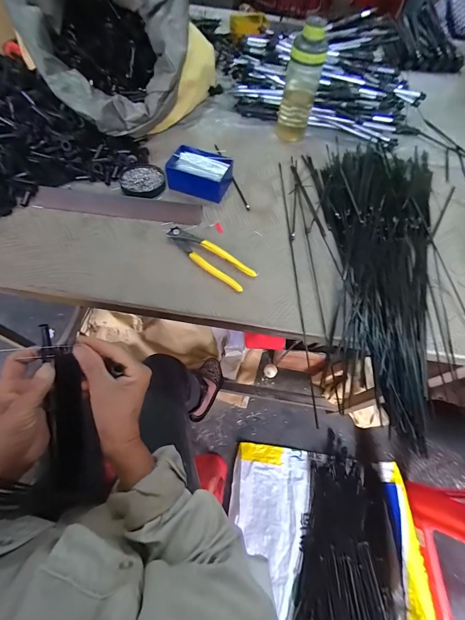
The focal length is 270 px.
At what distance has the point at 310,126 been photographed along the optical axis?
62.2 centimetres

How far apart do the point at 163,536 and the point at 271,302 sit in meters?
0.309

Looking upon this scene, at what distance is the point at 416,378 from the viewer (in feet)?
1.130

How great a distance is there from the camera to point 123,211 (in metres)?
0.481

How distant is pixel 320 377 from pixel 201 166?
86.7 cm

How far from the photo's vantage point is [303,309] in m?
0.409

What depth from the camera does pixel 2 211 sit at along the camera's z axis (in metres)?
0.472

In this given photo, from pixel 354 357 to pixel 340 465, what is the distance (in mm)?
860

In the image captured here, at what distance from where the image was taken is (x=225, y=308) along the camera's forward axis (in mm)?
401

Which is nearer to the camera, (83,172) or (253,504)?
(83,172)

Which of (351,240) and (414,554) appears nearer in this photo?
(351,240)

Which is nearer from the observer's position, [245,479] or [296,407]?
[245,479]

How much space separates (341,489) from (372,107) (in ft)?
3.898

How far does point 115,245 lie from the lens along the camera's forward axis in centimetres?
45.6

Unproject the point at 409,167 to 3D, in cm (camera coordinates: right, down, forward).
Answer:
(38.0, -30.5, 56.9)

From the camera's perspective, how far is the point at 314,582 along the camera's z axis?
836 millimetres

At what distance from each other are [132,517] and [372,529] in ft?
3.285

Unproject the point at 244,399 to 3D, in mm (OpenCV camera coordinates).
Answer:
(49, 368, 1095)

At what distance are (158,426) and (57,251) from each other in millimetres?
349

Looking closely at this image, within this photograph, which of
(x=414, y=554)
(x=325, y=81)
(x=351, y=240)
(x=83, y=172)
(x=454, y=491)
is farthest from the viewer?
(x=454, y=491)

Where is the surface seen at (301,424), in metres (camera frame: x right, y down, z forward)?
(0.275, 0.460, 1.063)

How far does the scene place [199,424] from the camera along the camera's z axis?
1.055 metres

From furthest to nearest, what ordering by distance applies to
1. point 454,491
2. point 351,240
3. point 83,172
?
1. point 454,491
2. point 83,172
3. point 351,240
